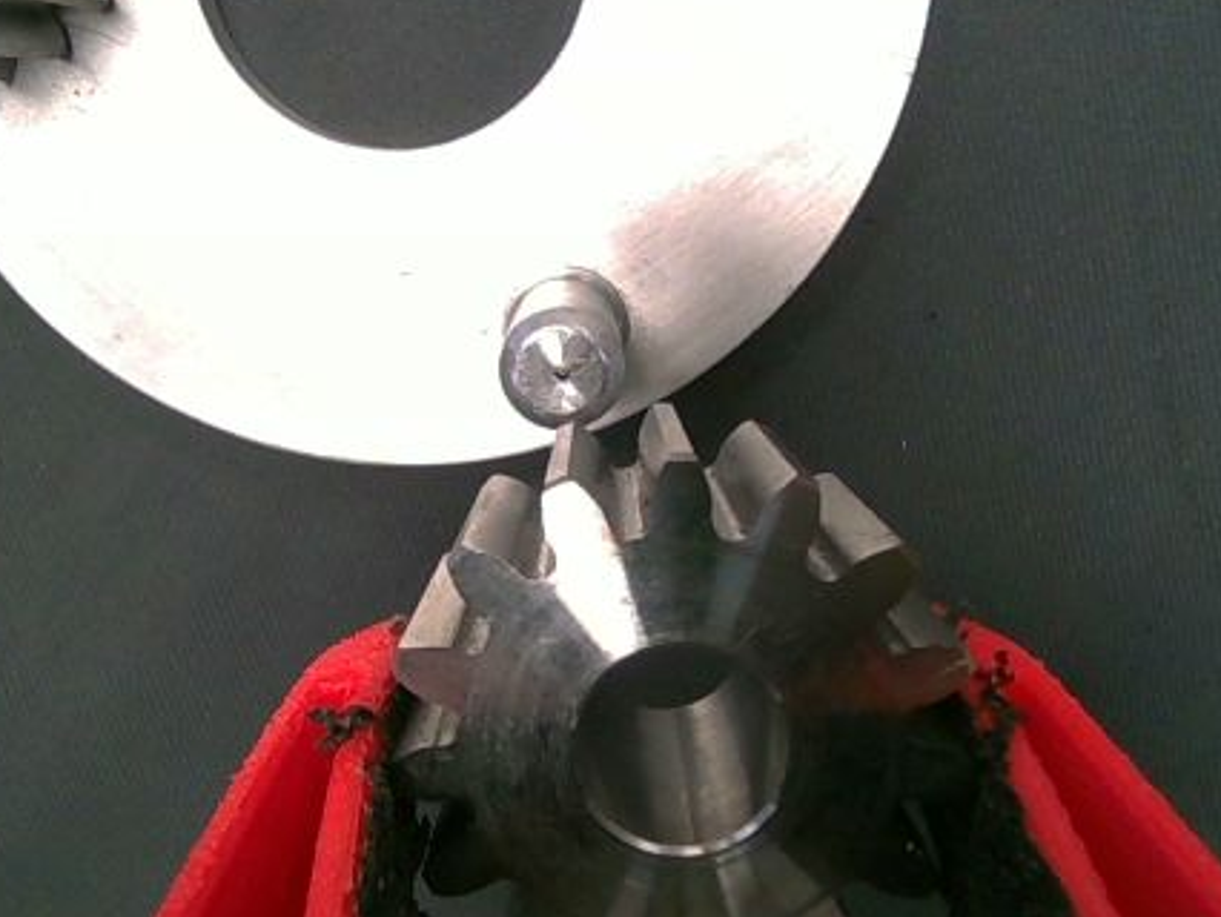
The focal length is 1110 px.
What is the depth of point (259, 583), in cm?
16.6
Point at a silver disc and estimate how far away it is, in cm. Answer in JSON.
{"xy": [290, 285], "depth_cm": 14.9}
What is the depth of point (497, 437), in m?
0.152
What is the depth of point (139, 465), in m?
0.162
